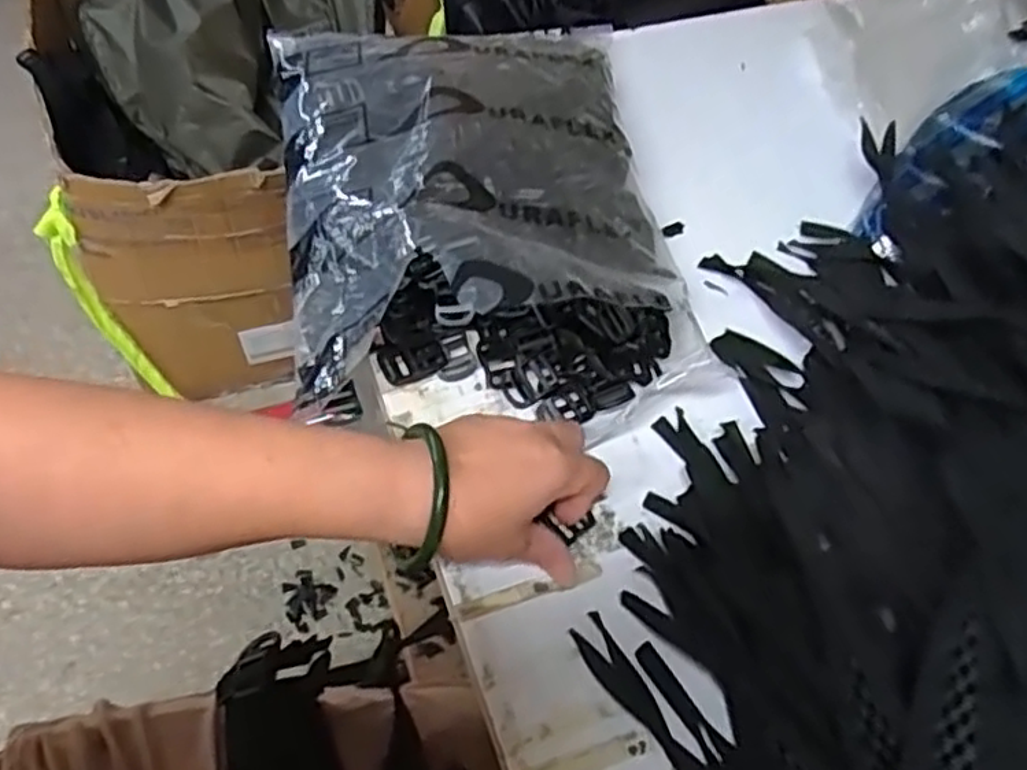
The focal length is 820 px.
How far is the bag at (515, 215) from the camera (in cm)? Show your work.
Edges: (292, 335), (702, 335)
Actual size ≈ 29.1 cm
Size in pixels = 702 - 292 = 410 px
Depth = focal length * actual size / size in pixels = 820 * 29.1 / 410 = 58.2 cm
